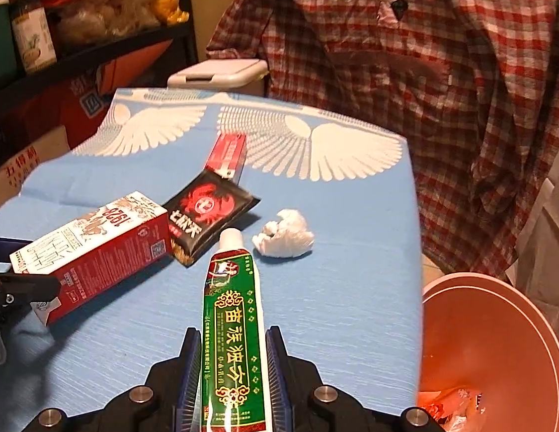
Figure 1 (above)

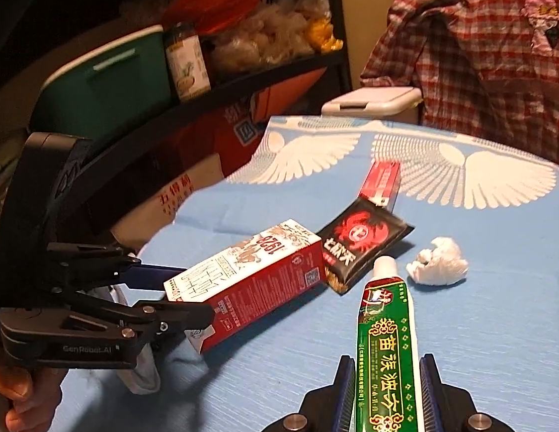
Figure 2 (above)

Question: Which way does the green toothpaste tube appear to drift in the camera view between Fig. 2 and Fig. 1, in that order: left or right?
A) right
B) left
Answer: B) left

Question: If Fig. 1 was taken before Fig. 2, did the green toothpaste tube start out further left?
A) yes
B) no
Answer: A) yes

